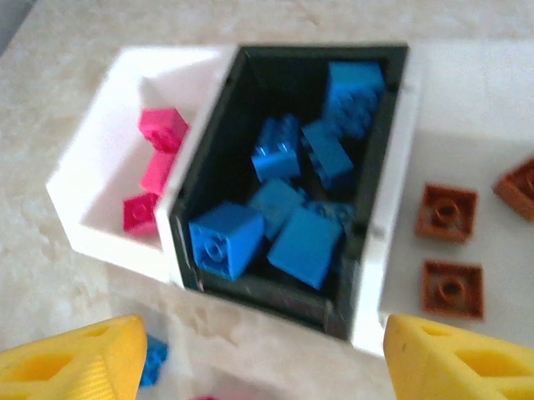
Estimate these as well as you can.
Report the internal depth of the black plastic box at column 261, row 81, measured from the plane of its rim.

3 inches

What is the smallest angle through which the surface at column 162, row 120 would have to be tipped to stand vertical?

81°

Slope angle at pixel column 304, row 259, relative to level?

1°

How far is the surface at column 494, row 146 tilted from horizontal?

3°

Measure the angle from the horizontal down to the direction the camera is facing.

61°

